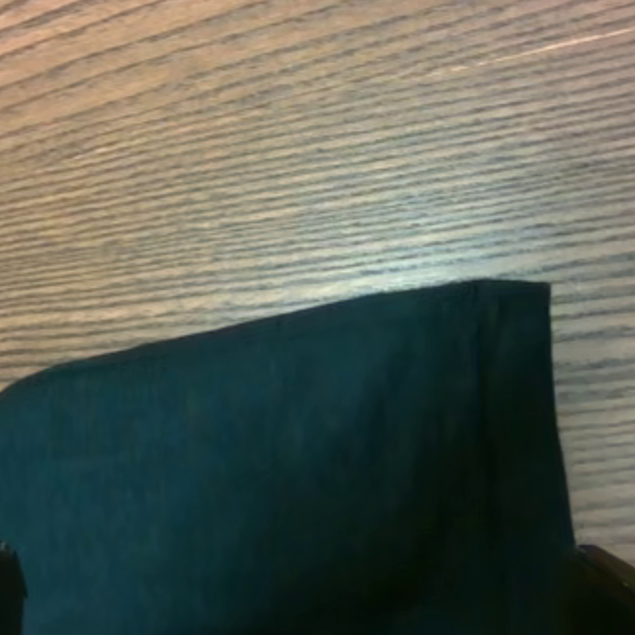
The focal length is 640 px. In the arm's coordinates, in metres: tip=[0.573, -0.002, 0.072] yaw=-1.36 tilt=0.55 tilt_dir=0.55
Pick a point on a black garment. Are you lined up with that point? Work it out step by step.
Black garment: pixel (267, 487)
Where the gripper would land: (339, 508)
Gap right in the picture ≈ -0.018 m
Gap up in the picture ≈ 0.005 m
Picture right, in the arm's axes = (cos(yaw), sin(yaw)) = (cos(-1.36), sin(-1.36)) = (0.209, -0.978)
Picture up, in the arm's axes = (-sin(yaw), cos(yaw)) = (0.978, 0.209)
Move = gap right × picture right + gap up × picture up = -0.018 × (0.209, -0.978) + 0.005 × (0.978, 0.209) = (0.001, 0.019) m
New position = tip + move = (0.573, -0.002) + (0.001, 0.019) = (0.574, 0.017) m
Length of the move = √(0.001² + 0.019²) = 0.019 m
Lined up (within 0.02 m)? 0.019 < 0.02, so yes
